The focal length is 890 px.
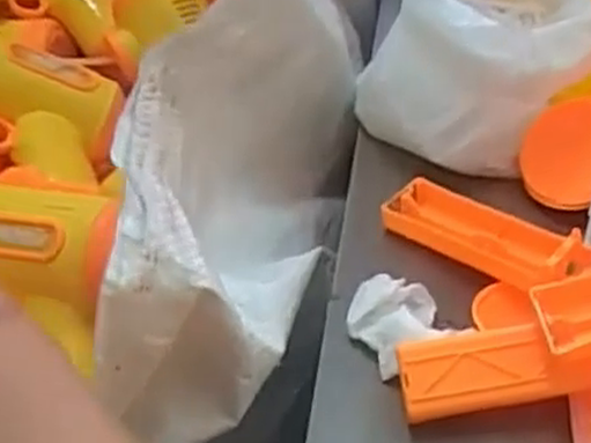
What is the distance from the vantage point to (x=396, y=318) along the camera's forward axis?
0.403 metres

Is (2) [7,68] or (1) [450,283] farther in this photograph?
(2) [7,68]

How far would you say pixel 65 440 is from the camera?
26.9cm

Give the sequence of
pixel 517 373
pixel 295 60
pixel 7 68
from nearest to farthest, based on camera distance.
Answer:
pixel 517 373
pixel 295 60
pixel 7 68

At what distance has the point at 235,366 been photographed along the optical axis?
0.365 meters

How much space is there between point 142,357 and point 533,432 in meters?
0.165

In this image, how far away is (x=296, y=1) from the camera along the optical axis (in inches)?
17.23

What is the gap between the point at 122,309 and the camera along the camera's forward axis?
0.332 m

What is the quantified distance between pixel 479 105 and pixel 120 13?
0.919 feet

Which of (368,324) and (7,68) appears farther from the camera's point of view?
(7,68)

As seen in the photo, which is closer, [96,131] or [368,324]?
[368,324]

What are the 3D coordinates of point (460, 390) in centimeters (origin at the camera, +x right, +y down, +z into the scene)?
(6.9, 7.1, 36.4)

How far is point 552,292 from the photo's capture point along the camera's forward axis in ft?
1.203

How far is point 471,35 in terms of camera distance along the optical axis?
451 millimetres

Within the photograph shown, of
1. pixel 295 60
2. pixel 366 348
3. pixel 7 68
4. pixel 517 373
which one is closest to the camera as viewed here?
pixel 517 373

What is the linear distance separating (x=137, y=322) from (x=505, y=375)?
149 mm

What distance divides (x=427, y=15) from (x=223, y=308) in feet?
0.685

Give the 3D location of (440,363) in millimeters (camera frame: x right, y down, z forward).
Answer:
(61, 60, 367)

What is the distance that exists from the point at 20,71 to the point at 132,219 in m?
0.233

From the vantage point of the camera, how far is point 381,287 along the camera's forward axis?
0.411 m

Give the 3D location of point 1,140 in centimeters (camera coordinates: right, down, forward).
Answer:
(-16.5, -4.6, 52.7)

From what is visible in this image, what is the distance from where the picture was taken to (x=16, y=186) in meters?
0.462

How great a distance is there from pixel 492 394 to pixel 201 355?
0.120 metres
